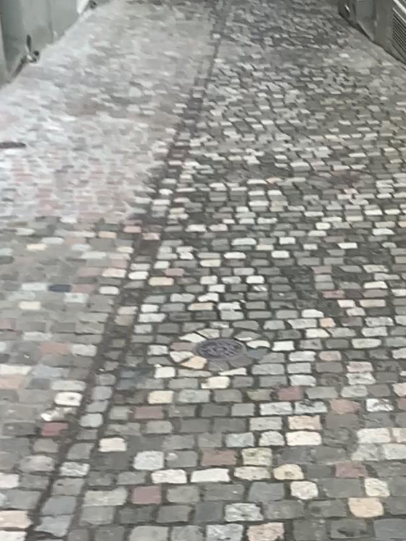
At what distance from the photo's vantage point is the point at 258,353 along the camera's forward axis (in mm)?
3745

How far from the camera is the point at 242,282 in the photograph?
4.37 meters

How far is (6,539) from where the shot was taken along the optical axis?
8.89ft

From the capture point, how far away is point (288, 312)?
13.4 feet

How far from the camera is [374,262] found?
4.52 m

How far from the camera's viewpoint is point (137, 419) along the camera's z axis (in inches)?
131

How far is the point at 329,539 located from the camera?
2660 millimetres

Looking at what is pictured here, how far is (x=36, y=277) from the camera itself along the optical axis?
4421 mm

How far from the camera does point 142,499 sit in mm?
2884
